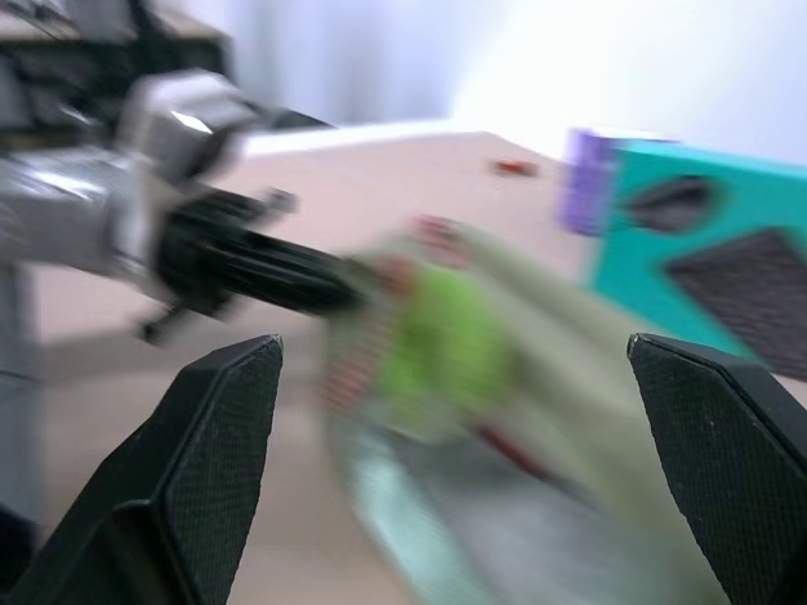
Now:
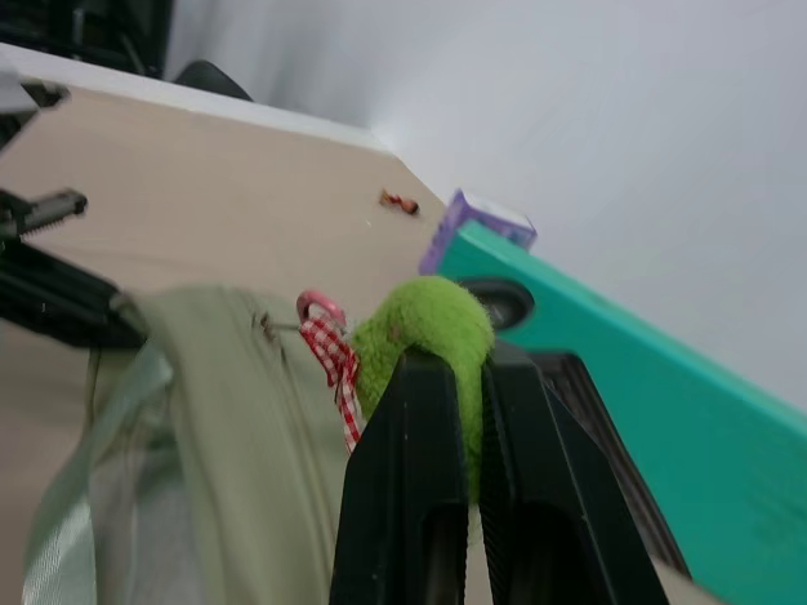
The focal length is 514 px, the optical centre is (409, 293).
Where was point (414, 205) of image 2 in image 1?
[531, 165]
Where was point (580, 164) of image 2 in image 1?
[693, 64]
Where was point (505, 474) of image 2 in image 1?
on the gripper
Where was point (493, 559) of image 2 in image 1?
on the gripper
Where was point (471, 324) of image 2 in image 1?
moved
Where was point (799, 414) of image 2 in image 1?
out of view
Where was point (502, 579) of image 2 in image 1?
on the gripper
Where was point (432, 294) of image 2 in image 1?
moved
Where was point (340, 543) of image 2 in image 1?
on the gripper
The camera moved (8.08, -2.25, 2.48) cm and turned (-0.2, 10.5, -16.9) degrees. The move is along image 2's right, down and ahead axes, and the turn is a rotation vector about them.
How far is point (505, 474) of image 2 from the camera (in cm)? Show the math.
Same point in image 1: it moves with the camera, so can't triangulate
Depth ≈ 6.3 cm
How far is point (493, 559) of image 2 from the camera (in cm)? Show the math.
Same point in image 1: it moves with the camera, so can't triangulate
Depth ≈ 7.0 cm
